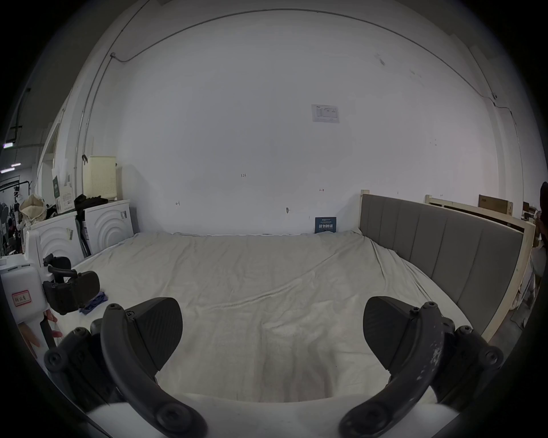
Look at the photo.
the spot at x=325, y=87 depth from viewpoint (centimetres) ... 102.2
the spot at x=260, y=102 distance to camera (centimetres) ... 108.7
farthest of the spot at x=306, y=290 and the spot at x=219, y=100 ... spot at x=219, y=100
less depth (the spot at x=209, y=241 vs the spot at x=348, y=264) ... spot at x=348, y=264
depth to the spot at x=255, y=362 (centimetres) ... 27.2
